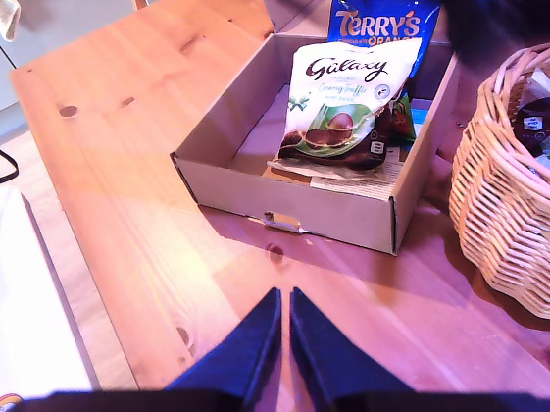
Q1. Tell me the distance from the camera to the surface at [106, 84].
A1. 63.5 cm

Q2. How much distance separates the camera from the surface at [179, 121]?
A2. 53.8 cm

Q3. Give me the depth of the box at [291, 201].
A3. 34.2 cm

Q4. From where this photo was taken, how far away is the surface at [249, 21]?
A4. 66.9 cm

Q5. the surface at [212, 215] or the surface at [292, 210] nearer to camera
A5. the surface at [292, 210]

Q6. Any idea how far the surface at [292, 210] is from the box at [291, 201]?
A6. 1.5 cm

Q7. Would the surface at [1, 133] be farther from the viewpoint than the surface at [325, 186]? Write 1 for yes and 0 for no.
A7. 1

